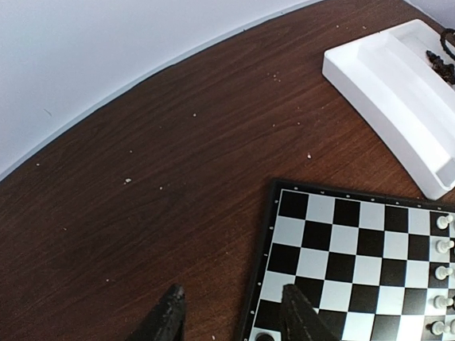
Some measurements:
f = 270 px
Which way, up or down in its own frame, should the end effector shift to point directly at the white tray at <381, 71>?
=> Up.
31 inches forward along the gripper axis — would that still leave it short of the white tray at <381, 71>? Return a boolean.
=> False
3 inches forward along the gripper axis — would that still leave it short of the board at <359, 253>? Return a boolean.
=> True
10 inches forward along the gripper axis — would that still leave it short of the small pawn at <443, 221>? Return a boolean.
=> False
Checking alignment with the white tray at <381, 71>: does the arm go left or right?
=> Right.
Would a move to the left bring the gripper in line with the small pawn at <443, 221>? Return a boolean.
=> False
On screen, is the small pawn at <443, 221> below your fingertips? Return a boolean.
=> False.
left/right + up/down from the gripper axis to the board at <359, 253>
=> 139 millimetres to the right, then 115 millimetres down.
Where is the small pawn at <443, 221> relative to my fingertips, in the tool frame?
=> 258 millimetres to the right, then 87 millimetres down, then 135 millimetres forward.
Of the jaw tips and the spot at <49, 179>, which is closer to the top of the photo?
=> The spot at <49, 179>.
